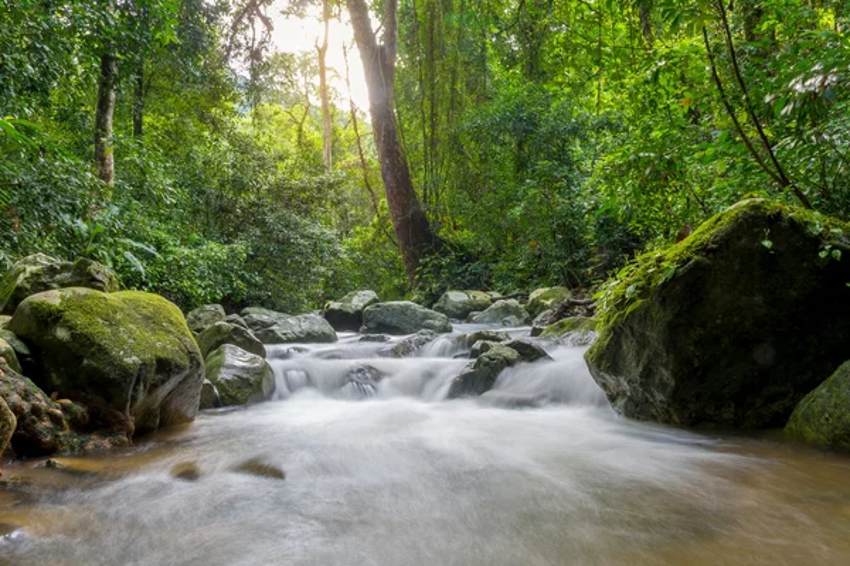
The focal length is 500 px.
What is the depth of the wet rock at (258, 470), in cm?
295.7
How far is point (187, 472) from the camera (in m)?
2.846
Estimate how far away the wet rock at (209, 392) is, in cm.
471.7
